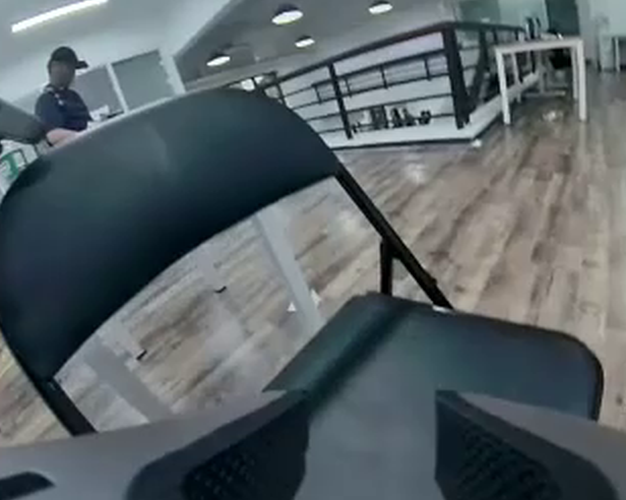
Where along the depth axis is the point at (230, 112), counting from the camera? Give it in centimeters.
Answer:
It's about 36.7 centimeters away.
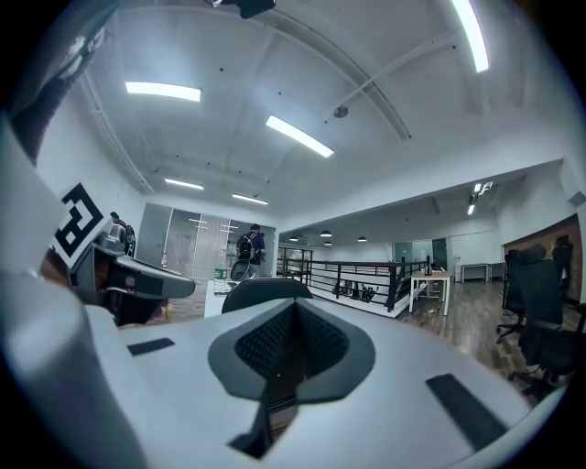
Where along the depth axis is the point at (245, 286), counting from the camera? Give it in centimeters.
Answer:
It's about 53.8 centimeters away.
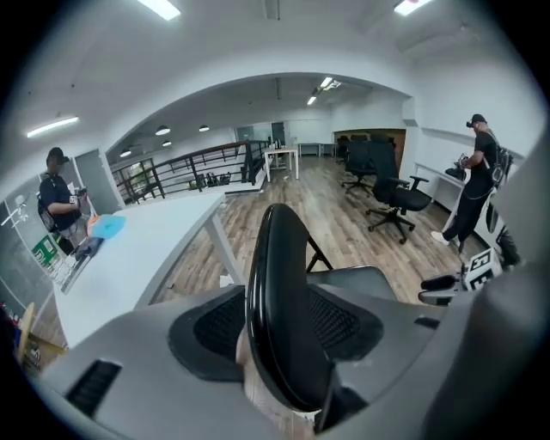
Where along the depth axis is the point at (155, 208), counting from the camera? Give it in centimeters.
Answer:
It's about 46.3 centimeters away.
